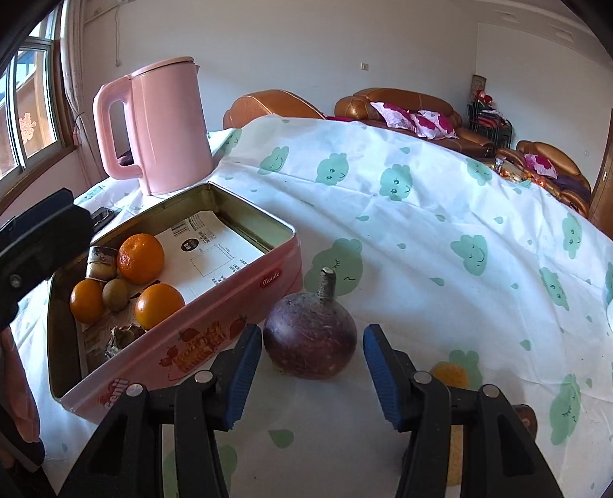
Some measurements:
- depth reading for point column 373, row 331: 10.3 centimeters.
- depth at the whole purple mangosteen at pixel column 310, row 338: 10.7 centimeters.
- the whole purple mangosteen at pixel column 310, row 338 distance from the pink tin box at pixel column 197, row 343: 6.9 centimeters.
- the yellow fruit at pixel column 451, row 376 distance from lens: 10.3 centimeters.
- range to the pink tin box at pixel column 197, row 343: 12.4 centimeters.
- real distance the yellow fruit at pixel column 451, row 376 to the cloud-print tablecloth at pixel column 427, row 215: 20.3 centimeters.
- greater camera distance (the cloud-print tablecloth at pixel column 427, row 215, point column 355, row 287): The cloud-print tablecloth at pixel column 427, row 215.
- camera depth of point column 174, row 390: 6.7 centimeters.
